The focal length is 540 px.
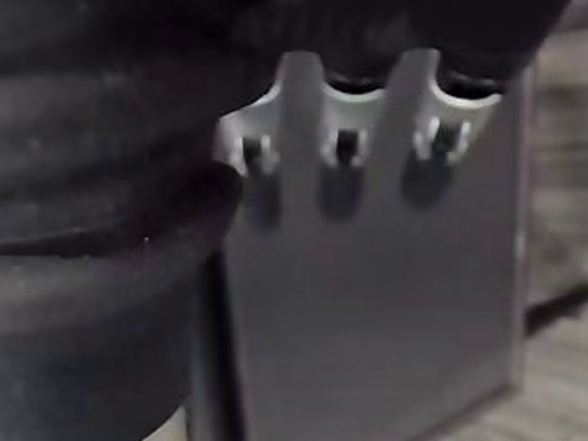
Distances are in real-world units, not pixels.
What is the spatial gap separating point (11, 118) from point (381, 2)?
45 millimetres

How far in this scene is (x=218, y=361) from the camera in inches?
11.39

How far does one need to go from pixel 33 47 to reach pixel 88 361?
3.6 centimetres

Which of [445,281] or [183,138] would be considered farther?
[445,281]

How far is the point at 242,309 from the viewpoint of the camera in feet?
0.972

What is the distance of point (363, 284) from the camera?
353mm

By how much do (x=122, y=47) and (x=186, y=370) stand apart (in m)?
0.048

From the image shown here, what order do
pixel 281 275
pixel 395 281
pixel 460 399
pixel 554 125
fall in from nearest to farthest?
pixel 281 275
pixel 395 281
pixel 460 399
pixel 554 125

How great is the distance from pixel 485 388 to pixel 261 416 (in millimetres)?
243

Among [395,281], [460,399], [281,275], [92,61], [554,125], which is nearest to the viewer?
[92,61]

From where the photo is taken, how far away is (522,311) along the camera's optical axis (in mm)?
486

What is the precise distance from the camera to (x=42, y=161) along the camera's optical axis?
0.050 metres

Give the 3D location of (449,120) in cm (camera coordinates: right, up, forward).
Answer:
(3.5, 2.2, 12.3)

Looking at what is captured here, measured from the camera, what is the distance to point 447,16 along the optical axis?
0.075 m

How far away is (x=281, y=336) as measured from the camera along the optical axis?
31.5 centimetres

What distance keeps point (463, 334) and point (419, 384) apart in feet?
0.202

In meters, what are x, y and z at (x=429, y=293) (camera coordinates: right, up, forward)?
(0.103, -0.055, 0.395)

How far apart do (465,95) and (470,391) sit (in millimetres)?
394

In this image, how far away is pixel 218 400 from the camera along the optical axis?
29.1 cm

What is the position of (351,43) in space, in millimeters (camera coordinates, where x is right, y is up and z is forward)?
(8, 24, 76)

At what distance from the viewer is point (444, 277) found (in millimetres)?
403

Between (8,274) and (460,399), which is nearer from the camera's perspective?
(8,274)

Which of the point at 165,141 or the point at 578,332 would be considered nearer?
the point at 165,141
